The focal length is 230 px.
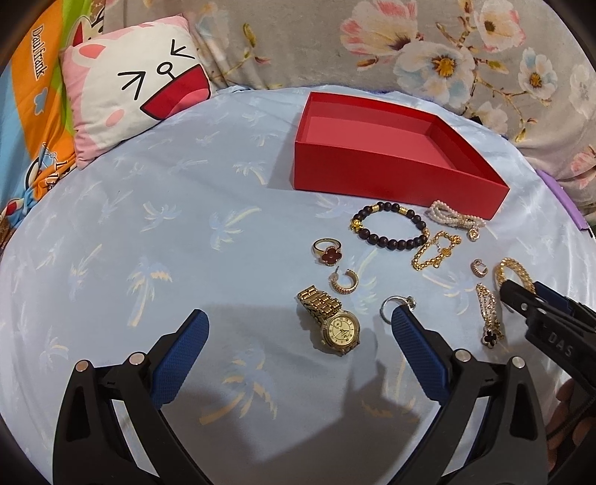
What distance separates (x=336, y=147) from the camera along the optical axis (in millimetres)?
178

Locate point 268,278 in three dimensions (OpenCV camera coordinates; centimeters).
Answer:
(-2.0, 2.4, 14.9)

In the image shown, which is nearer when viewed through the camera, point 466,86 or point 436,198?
point 436,198

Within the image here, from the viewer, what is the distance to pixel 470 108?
418mm

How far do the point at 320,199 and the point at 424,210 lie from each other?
0.107 metres

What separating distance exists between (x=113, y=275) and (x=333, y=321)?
0.562 feet

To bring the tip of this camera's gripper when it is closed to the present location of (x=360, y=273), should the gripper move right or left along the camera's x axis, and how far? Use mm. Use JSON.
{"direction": "right", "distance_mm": 43}

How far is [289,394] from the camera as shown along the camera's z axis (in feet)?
0.331

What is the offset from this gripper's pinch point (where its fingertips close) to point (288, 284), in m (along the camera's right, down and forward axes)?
(-0.006, -0.008, 0.016)

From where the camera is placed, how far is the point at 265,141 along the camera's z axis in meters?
0.290

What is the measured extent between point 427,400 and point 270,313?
0.110 m

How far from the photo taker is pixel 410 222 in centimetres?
19.2

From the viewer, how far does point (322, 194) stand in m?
0.212

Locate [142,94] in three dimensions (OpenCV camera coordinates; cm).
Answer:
(-30.8, -29.1, 30.3)

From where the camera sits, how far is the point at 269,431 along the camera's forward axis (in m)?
0.086

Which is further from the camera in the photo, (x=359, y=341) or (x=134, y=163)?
(x=134, y=163)

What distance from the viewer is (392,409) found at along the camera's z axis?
0.304ft

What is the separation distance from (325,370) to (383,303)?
5.7 cm

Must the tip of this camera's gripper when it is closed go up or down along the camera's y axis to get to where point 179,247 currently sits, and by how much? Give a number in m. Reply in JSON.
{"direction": "up", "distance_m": 0.031}

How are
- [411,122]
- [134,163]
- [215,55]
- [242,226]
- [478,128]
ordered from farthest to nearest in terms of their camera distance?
1. [215,55]
2. [478,128]
3. [411,122]
4. [134,163]
5. [242,226]

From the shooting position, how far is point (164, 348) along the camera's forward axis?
2.82 inches

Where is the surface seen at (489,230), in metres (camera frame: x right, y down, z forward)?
(0.218, -0.014, 0.194)

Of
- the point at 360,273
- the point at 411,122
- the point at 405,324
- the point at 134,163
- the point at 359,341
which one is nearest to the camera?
the point at 405,324

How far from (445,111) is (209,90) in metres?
0.569

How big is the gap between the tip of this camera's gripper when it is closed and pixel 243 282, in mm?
40

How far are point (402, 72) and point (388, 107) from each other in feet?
0.697
